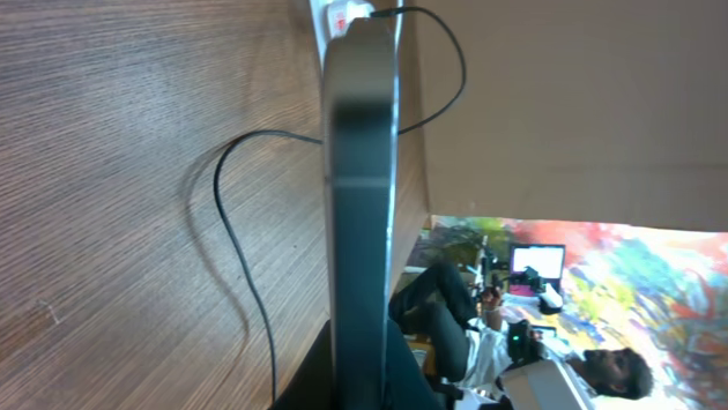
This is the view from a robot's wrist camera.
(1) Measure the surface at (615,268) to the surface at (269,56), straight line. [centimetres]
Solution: 266.3 cm
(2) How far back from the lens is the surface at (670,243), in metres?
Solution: 2.179 m
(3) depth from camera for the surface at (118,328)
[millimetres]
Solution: 233 mm
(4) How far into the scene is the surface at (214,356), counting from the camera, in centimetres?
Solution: 31.0 cm
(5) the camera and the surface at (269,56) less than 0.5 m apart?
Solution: yes
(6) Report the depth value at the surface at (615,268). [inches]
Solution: 92.5 in
